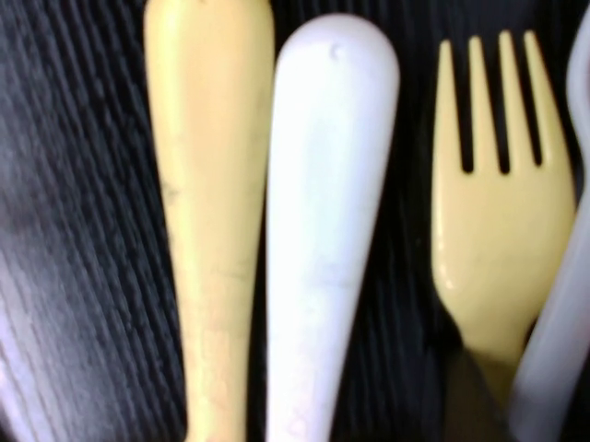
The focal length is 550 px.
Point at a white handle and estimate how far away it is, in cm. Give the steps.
Location: (323, 222)
Edge pixels: (266, 225), (373, 232)
Apparent span = √((373 - 266)² + (232 - 225)²) = 107 px
Physical span ≈ 2.0 cm
Depth = focal length × physical span / apparent span = 550 × 2.0 / 107 = 10.3 cm
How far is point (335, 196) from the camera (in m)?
0.10
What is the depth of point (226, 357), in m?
0.11
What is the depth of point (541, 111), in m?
0.10
